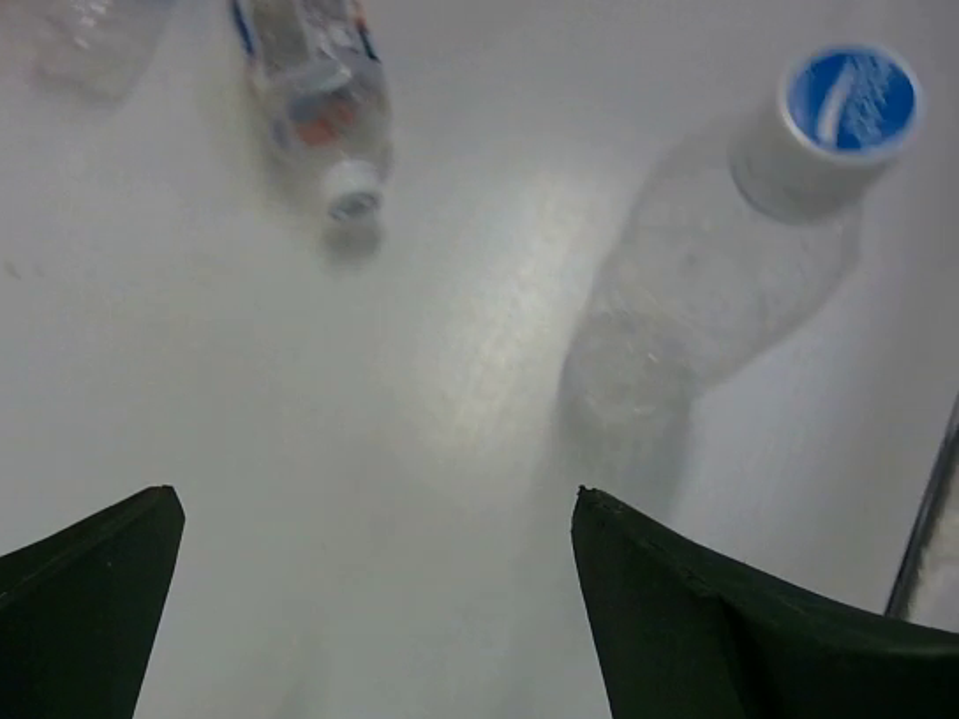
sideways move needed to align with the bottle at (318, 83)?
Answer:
3.1 centimetres left
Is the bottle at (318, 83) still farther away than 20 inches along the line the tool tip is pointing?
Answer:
no
